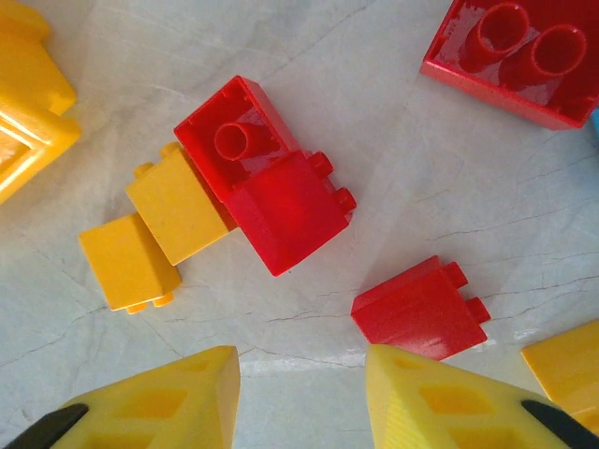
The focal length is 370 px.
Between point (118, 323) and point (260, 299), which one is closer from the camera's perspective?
point (260, 299)

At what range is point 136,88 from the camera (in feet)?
0.51

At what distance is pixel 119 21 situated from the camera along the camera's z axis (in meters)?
0.15

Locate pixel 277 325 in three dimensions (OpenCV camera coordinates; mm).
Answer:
(-8, 45, 166)

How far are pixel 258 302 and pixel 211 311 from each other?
24 mm

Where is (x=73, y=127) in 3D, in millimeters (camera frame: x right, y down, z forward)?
(-84, -37, 139)

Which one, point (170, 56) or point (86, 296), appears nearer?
point (170, 56)

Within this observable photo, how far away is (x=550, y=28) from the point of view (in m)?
0.10

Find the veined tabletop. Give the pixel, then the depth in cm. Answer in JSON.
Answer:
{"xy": [374, 112], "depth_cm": 13.5}

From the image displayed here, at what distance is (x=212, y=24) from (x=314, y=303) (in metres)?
0.12

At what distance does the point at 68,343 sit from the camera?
201 millimetres

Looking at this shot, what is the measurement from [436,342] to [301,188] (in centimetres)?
7.3

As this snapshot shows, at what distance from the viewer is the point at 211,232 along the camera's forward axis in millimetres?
146

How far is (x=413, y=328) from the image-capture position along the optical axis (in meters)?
0.13

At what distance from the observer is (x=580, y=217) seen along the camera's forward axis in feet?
0.41

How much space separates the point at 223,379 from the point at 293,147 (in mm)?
82

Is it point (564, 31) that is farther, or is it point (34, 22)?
point (34, 22)

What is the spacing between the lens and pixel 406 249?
0.14 meters
